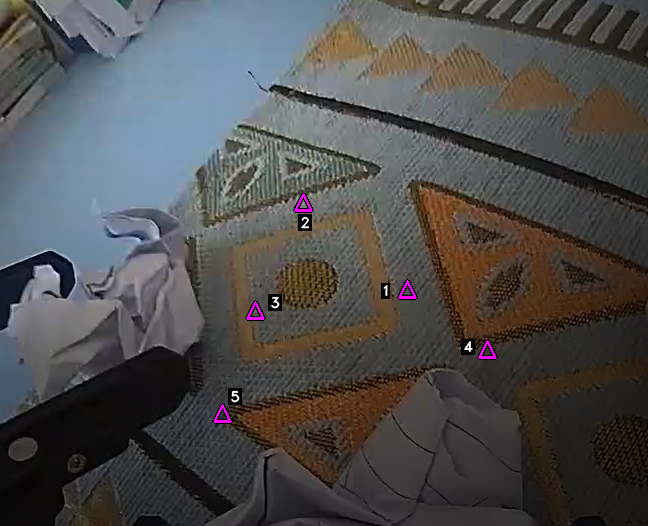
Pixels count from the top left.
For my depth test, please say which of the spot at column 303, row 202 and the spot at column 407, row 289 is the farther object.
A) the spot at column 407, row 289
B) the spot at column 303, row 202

B

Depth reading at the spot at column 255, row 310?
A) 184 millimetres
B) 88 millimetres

A

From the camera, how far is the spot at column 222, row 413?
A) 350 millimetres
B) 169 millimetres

B

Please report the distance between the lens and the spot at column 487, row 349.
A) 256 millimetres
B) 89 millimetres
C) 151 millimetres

C

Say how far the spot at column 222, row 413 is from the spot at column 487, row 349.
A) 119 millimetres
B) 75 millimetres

B

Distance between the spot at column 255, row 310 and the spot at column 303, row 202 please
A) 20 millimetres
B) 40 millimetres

B

